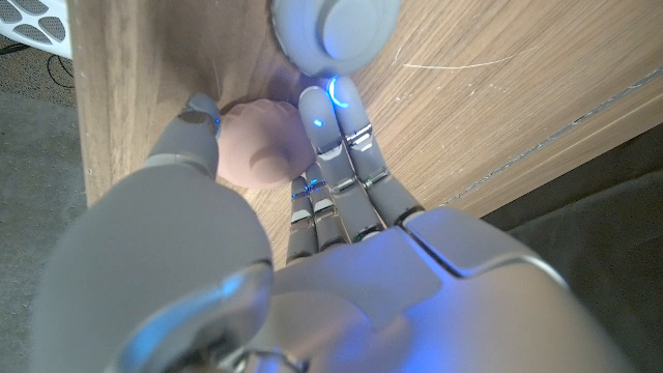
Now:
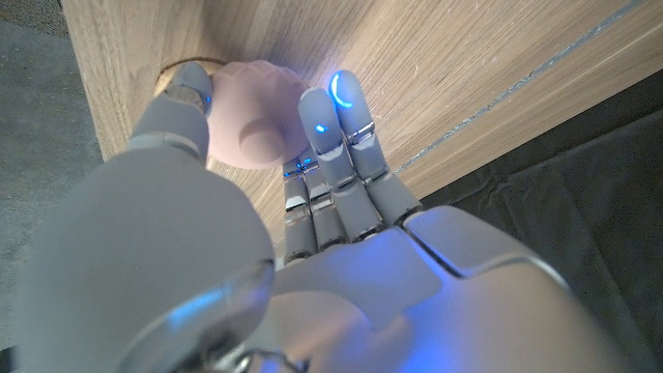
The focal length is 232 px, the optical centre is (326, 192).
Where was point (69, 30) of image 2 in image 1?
[88, 204]
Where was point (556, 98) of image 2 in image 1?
[517, 184]
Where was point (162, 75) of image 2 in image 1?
hidden
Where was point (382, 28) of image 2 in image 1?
hidden
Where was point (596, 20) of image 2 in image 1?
[538, 142]
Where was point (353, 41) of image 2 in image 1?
hidden
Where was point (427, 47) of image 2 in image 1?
[406, 171]
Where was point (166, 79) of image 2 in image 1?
hidden
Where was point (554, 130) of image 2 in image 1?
[518, 201]
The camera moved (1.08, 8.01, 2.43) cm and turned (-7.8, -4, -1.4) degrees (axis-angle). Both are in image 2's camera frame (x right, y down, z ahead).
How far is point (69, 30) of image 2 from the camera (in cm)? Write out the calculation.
Same point in image 1: (88, 204)
Lens distortion: small, but non-square pixels can throw off triangulation
Depth ≈ 15.6 cm
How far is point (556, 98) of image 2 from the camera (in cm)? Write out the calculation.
Same point in image 1: (517, 184)
Lens distortion: small, but non-square pixels can throw off triangulation
Depth ≈ 38.5 cm
